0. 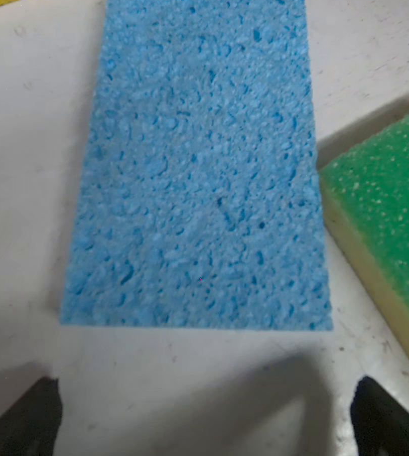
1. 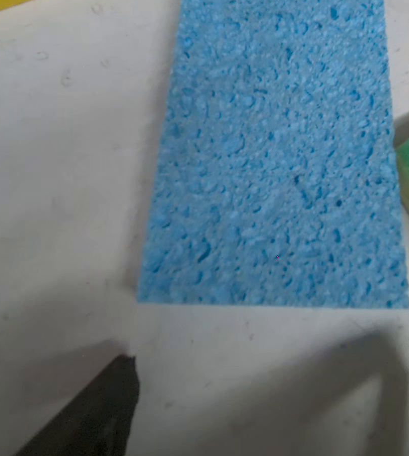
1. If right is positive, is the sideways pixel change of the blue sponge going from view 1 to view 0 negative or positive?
negative
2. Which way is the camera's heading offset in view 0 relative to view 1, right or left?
right
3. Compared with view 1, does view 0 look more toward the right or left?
right
